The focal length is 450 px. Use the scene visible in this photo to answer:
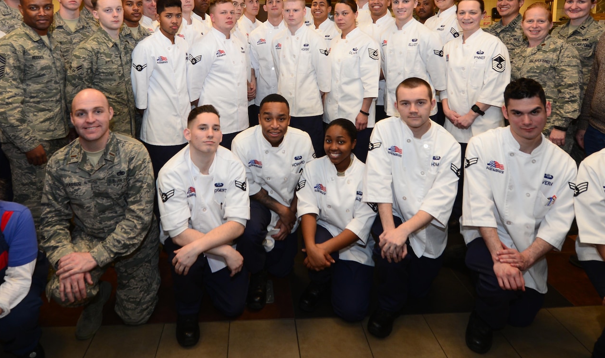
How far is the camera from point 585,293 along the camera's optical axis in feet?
10.3

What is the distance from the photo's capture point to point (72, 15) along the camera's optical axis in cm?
363

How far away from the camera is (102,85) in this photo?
3189 mm

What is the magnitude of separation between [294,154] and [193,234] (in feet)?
3.02

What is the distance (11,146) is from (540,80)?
377 cm

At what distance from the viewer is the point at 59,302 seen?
2221 millimetres

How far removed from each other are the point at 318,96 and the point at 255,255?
177 centimetres

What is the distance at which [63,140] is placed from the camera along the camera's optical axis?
3194 mm

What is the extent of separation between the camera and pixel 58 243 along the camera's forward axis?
228 centimetres

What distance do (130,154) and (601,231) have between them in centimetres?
237

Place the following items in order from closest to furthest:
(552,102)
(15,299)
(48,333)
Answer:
(15,299) < (48,333) < (552,102)

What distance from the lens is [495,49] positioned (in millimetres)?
3505

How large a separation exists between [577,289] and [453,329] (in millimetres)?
1030

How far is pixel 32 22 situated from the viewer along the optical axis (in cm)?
281

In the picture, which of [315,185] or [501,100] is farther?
[501,100]

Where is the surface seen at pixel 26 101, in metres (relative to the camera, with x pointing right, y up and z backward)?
(-1.86, 0.52, -2.83)

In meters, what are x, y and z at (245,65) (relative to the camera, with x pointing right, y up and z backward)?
(-0.49, 0.96, -3.74)

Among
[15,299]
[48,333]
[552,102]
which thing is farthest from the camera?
[552,102]

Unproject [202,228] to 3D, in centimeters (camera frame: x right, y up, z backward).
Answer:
(-60, -29, -269)

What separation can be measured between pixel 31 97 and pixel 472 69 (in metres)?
3.21

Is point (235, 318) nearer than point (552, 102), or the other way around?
point (235, 318)

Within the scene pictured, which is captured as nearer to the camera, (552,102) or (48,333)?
(48,333)

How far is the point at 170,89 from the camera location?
3.35 metres
